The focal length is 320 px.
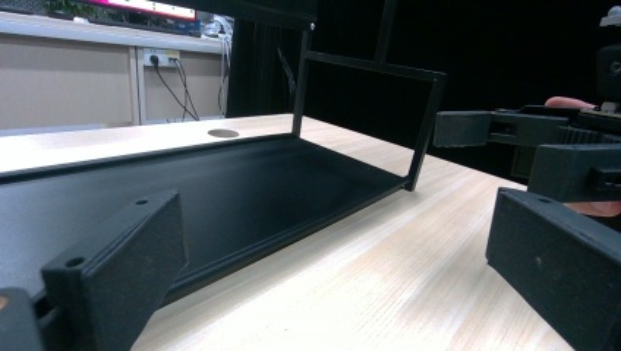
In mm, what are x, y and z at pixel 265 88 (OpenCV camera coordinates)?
(-221, -435, 1576)

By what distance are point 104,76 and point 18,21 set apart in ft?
1.05

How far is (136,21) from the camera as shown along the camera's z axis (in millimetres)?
1751

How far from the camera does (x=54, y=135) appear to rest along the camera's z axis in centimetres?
40.4

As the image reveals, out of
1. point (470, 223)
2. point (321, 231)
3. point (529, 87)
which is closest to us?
point (321, 231)

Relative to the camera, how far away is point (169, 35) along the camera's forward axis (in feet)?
5.31

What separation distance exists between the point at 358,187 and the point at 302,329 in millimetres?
196

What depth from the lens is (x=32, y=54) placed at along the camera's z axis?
3.955 feet

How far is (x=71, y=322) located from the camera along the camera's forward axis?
0.06 meters

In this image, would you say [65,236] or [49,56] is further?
[49,56]

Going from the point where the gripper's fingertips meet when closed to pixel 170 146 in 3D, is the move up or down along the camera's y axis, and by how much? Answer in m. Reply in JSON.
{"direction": "up", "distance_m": 0.046}

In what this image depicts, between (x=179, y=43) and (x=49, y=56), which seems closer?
(x=49, y=56)

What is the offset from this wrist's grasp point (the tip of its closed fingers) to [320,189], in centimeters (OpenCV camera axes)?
(0.0, 0.6, 21.6)

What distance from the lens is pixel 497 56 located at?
0.97 m

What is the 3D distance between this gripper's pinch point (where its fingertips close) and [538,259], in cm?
6.1

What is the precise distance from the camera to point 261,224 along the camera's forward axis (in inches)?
9.96

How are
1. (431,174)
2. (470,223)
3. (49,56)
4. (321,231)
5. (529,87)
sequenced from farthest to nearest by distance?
(49,56) → (529,87) → (431,174) → (470,223) → (321,231)

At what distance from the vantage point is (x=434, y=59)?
109.4 centimetres

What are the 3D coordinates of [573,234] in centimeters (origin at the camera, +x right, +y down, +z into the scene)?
(6.2, 1.4, 7.4)

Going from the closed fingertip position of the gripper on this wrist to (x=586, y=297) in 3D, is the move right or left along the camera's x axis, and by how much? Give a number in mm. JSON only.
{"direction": "right", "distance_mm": 52}

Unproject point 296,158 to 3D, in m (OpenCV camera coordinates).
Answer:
(-0.018, -0.022, 0.406)

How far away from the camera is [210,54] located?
68.49 inches

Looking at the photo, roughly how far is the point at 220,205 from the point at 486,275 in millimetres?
219

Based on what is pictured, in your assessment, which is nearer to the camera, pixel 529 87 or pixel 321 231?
pixel 321 231

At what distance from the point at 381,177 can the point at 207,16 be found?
2.02 metres

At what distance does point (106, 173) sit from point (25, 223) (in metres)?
0.09
